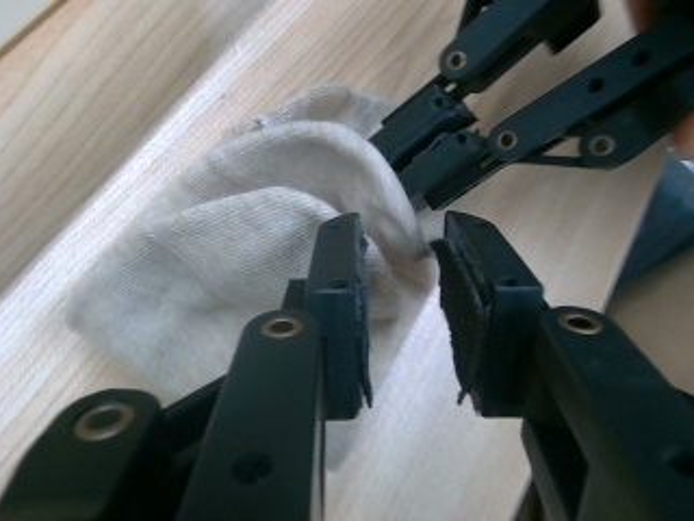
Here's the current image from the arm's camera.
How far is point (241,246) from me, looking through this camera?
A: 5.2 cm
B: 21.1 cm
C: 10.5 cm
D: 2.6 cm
C
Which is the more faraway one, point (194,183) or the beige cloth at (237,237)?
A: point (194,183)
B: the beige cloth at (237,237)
A
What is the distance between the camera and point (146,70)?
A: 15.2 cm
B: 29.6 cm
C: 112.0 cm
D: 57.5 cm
A
